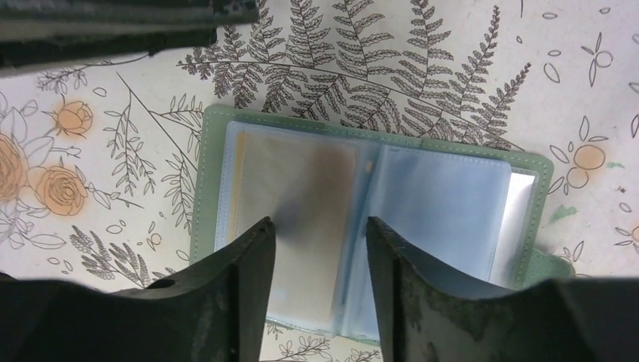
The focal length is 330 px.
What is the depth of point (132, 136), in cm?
16.2
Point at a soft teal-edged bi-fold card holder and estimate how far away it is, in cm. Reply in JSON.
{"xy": [318, 175], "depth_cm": 15.6}
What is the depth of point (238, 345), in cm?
8.6
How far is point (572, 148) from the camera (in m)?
0.143
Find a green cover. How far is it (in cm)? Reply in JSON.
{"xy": [542, 267], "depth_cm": 15.2}
